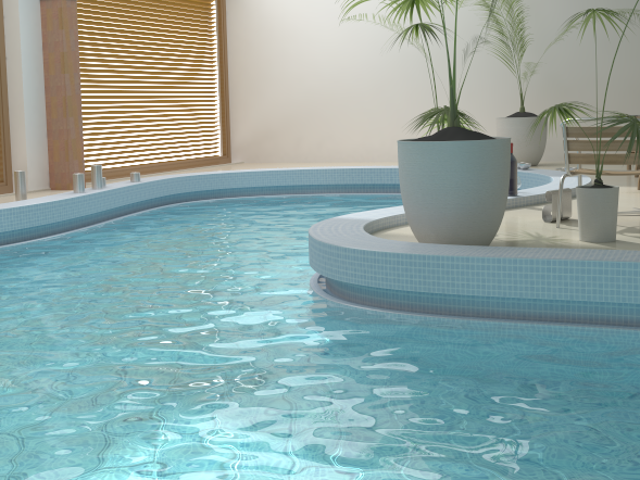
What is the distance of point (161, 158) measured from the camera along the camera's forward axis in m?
14.1

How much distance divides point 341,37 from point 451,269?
1017 centimetres

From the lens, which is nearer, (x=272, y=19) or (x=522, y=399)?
(x=522, y=399)

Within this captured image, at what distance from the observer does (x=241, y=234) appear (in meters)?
8.69

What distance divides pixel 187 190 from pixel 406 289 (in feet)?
22.8

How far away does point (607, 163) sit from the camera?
6470 millimetres

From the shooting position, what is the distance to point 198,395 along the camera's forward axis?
380 cm

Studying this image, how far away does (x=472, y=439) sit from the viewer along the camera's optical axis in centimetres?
328

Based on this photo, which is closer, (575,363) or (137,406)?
(137,406)

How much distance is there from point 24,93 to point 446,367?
25.6 ft

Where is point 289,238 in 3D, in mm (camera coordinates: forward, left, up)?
(8324, 265, 16)

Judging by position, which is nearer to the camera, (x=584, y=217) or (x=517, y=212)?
(x=584, y=217)

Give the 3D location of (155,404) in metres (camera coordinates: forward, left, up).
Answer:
(3.69, 0.63, -0.63)

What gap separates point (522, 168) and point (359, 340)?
22.6 feet

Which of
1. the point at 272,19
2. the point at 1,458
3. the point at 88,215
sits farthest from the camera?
the point at 272,19

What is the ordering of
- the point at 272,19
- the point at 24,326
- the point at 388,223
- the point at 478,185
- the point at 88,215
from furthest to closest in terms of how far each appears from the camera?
the point at 272,19, the point at 88,215, the point at 388,223, the point at 478,185, the point at 24,326

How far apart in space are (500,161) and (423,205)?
19.7 inches

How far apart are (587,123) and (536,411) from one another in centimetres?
1056

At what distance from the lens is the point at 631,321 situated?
4851mm

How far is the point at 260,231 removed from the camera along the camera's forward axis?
8.81 meters

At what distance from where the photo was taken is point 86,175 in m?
12.1

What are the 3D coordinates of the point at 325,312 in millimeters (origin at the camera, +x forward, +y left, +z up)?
(5301, -27, -393)

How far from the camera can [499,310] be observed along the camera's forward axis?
5069mm
